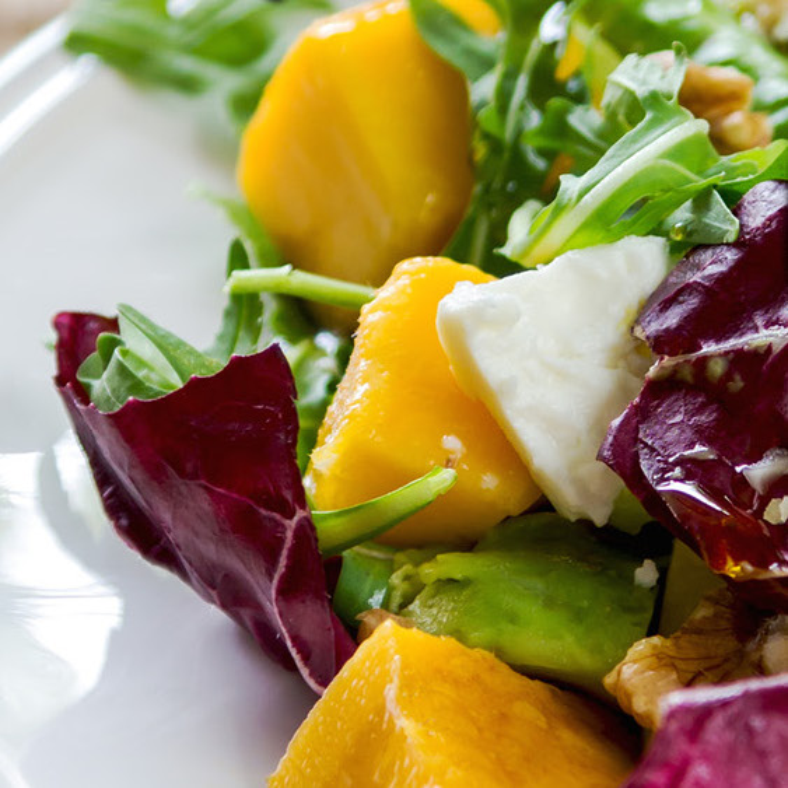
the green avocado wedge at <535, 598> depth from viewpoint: 179 mm
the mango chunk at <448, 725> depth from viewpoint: 163 mm
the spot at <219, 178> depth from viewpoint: 259 mm
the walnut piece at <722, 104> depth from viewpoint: 209 mm
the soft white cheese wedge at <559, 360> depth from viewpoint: 183 mm
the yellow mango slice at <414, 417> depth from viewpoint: 186 mm
